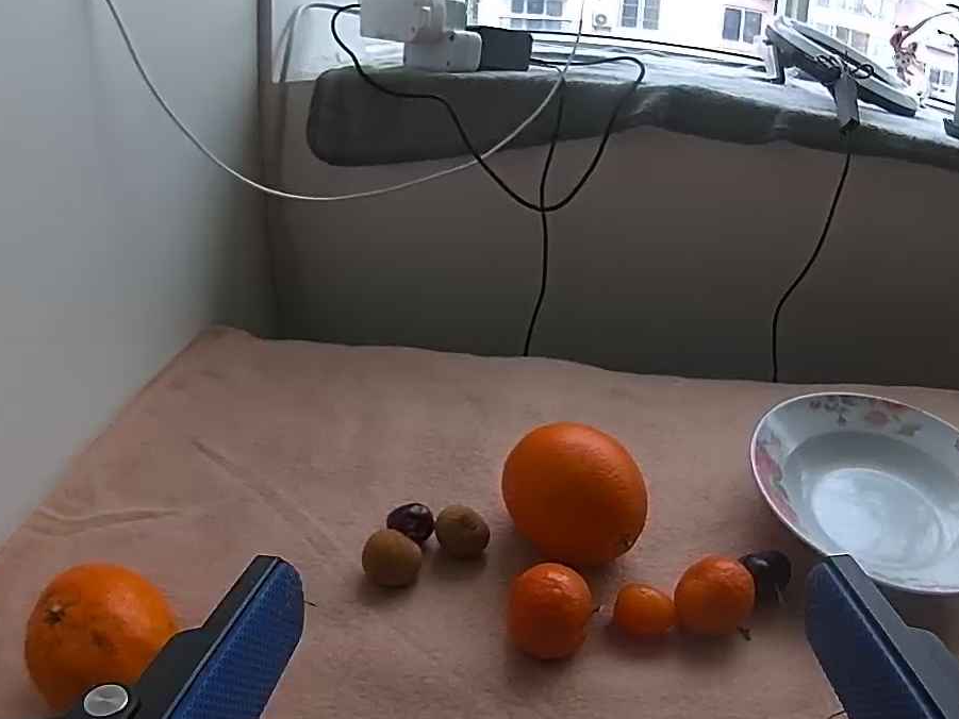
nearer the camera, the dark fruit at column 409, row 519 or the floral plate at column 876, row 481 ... The dark fruit
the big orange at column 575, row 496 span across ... 7.3 cm
